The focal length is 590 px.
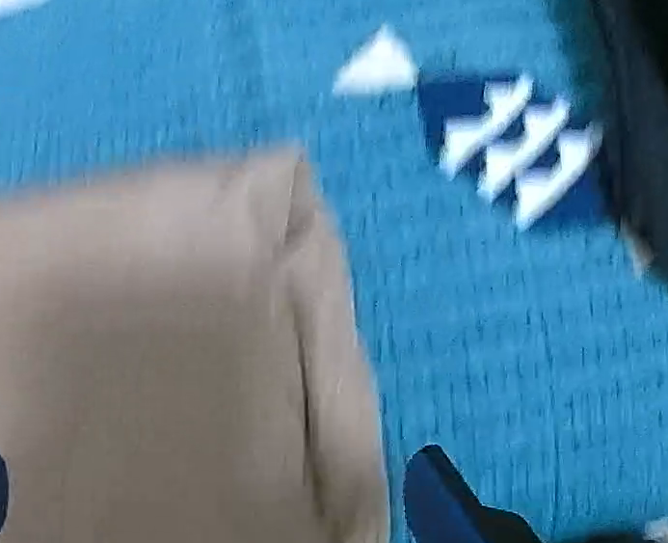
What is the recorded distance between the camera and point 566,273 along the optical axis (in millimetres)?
228

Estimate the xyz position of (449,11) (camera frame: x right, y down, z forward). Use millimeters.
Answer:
(60, -123, 264)

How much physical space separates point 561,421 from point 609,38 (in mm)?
166

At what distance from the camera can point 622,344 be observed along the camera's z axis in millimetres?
219

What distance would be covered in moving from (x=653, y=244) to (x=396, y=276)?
0.11m

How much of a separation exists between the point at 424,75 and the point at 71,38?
0.18m

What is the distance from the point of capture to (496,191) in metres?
0.24

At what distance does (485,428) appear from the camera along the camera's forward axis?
21.5 cm

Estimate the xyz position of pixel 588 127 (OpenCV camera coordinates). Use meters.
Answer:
(0.117, -0.063, 0.245)

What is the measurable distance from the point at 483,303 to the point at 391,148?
2.92 inches

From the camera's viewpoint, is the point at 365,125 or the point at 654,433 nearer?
the point at 654,433

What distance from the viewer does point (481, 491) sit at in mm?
210

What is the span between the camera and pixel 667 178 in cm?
21.1

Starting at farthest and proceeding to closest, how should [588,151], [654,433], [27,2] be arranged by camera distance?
[27,2] → [588,151] → [654,433]

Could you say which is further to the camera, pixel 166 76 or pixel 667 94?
pixel 166 76

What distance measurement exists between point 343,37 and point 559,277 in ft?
0.47

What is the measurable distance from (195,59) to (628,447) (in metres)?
0.25

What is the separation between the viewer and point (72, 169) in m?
0.25

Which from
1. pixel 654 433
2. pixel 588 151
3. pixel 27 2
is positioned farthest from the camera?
pixel 27 2

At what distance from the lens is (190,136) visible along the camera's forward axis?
25.2cm

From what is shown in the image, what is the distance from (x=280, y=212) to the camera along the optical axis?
192 mm

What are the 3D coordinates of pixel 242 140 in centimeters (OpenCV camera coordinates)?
(-3.8, -5.6, 24.9)
